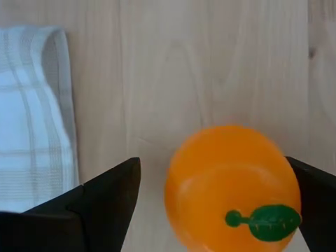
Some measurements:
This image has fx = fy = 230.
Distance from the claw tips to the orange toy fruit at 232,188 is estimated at 4cm.
